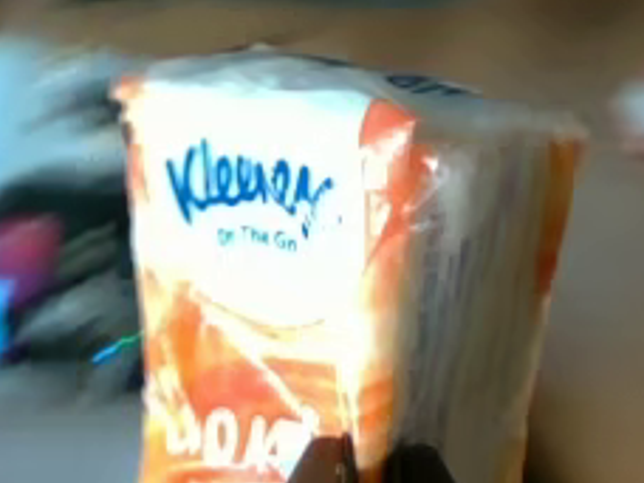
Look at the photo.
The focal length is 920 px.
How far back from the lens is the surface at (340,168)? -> Approximately 3.5 inches
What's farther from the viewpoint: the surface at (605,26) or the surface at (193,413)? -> The surface at (605,26)
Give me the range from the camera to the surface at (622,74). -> Approximately 19.2 inches
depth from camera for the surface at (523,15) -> Approximately 23.6 inches
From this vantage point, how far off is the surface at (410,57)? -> Approximately 31.0 inches
